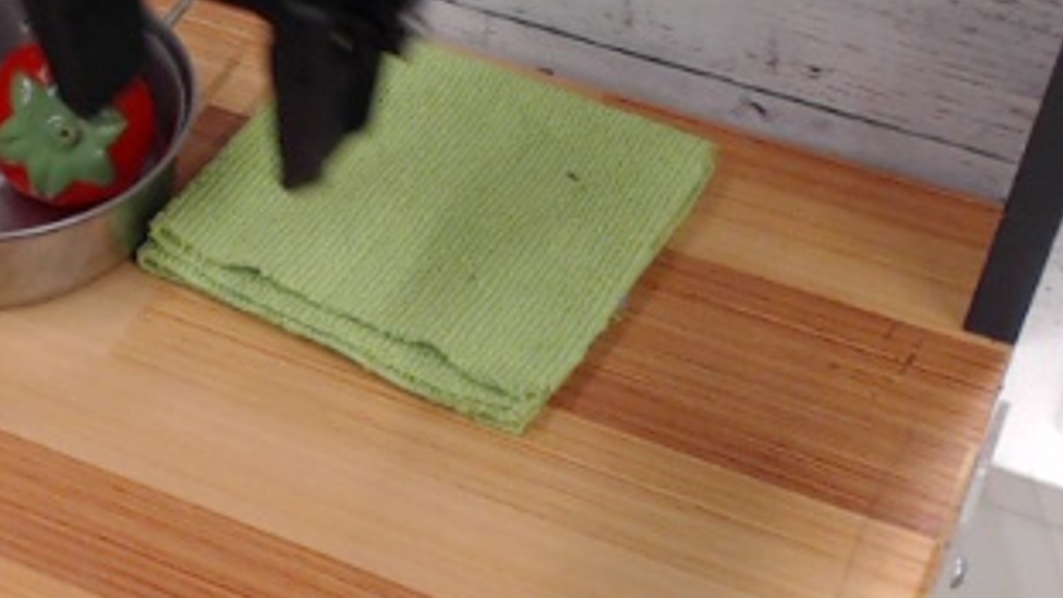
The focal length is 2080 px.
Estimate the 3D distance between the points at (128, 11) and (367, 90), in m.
0.061
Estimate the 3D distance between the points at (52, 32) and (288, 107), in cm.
6.0
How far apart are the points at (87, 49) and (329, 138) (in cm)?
6.4
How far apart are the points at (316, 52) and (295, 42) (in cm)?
0.5
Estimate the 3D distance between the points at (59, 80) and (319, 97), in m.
0.071
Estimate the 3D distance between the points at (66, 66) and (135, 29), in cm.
2.3
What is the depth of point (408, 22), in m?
0.408
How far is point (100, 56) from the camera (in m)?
0.460
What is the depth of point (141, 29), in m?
0.471
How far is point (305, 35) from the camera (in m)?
0.405
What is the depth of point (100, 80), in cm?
46.4
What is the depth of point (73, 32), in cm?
44.8
